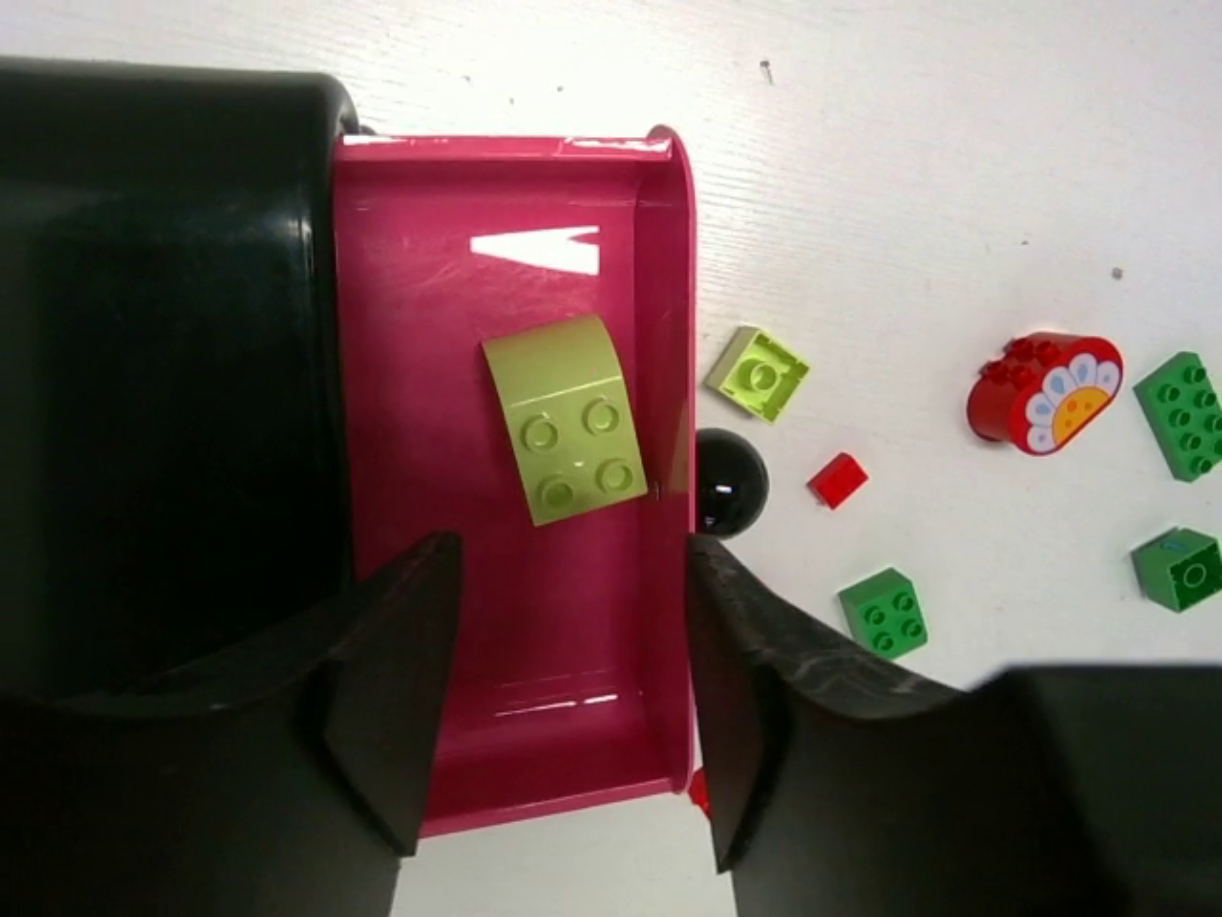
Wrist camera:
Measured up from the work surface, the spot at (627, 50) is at 0.000 meters.
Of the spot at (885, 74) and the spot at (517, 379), the spot at (517, 379) is higher.
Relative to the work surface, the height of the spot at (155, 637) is 0.184 meters.
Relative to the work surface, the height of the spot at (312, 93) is 0.169 meters.
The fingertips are 0.194 meters off the work surface.
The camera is 0.333 meters above the work surface.
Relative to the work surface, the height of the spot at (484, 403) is 0.134 meters.
